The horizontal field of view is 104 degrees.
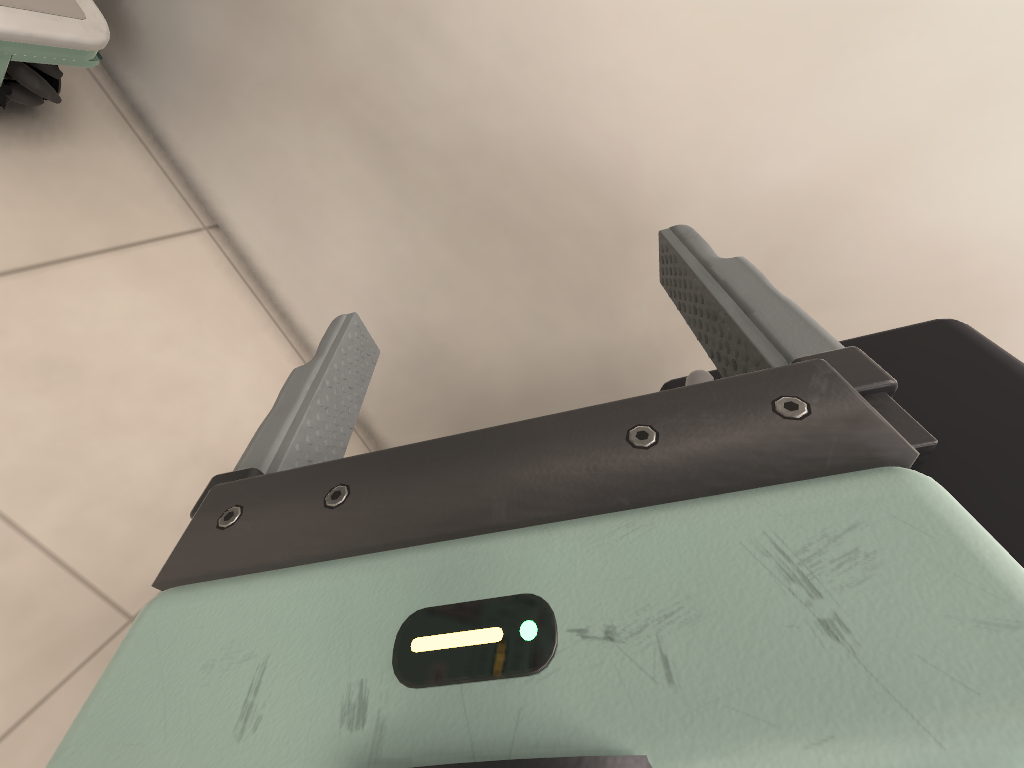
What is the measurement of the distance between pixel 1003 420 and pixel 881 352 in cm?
5.9

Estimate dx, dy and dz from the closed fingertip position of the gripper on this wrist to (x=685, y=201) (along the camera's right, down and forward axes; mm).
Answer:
(167, -141, 232)

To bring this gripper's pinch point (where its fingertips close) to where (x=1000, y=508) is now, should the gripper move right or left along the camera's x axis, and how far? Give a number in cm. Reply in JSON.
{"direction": "right", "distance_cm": 13.8}

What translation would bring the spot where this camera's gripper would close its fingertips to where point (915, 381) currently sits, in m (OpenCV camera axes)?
(0.165, 0.032, 0.012)

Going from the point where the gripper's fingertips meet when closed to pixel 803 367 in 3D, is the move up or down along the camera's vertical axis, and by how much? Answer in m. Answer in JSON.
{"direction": "down", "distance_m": 0.030}

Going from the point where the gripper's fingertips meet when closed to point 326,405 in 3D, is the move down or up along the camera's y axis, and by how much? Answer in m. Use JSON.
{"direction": "down", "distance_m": 0.039}

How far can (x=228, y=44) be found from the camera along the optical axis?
1.463 feet

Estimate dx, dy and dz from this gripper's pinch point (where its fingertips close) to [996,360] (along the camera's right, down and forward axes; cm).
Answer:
(18.7, 2.4, 0.4)

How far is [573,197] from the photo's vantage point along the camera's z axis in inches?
16.19

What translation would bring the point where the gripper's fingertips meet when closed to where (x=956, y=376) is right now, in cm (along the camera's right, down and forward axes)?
(17.4, 3.0, 0.6)

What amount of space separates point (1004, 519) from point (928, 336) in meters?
0.105

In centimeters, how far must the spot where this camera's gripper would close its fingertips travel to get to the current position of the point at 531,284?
33.8

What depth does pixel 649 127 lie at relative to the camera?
1.184 ft

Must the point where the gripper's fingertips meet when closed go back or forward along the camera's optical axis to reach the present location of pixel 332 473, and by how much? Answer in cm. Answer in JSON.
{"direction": "back", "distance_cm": 7.8}

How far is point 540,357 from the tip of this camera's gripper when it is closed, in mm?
377

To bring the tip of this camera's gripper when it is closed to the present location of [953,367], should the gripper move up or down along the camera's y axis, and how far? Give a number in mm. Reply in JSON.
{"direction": "down", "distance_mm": 26}

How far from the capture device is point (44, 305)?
0.420 m

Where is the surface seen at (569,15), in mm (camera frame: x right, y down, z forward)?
(49, -311, 339)

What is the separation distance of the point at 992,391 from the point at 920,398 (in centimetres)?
1.8

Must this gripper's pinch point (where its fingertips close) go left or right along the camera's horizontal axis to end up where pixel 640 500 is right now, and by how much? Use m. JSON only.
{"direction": "right", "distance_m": 0.019}
